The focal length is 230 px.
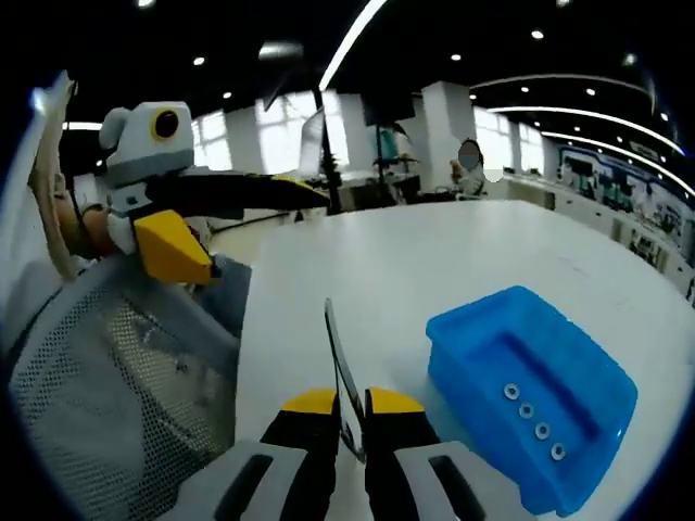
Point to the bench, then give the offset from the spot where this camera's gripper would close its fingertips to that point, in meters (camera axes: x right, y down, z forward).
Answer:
(358, 262), offset (0.011, -0.088, 0.246)

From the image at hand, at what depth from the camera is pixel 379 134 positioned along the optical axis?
151.9 cm

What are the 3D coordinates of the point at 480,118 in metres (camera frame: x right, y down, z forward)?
(3.003, -3.675, 3.663)

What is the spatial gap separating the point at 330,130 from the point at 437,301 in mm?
4266

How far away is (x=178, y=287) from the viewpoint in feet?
0.565

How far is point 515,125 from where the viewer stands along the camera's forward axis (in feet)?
12.589

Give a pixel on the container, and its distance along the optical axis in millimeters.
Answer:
[462, 331], 165 millimeters

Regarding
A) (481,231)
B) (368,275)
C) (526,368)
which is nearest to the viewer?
(526,368)

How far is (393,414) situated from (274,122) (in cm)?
439.1

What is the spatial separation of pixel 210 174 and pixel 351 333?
0.197m

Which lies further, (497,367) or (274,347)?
(274,347)

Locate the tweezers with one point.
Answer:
(339,364)

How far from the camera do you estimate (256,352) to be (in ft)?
0.688

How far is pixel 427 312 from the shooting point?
245mm

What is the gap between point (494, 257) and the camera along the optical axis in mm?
346

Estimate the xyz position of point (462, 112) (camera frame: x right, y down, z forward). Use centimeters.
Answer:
(196.8, -291.9, 287.0)

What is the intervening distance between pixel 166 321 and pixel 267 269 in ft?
0.771

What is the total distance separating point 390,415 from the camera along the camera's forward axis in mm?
79

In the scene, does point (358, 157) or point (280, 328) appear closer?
point (280, 328)

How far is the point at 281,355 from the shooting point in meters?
0.205
